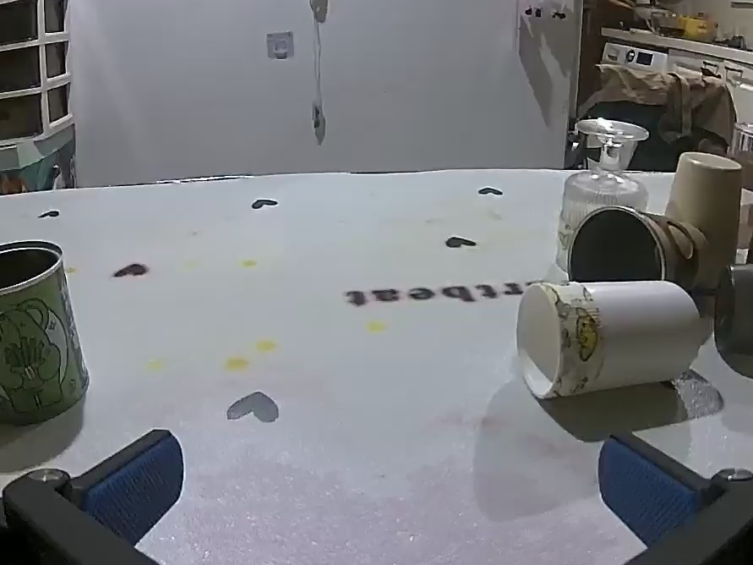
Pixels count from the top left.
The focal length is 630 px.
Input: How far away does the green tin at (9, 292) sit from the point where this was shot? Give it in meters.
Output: about 0.279 m
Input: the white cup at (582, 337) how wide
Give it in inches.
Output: about 2.3 in
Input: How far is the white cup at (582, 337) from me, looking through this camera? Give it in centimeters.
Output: about 31.3 cm
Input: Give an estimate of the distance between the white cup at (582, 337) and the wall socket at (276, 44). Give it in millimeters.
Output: about 1119 mm
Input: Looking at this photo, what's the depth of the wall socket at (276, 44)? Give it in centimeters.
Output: about 123.7 cm
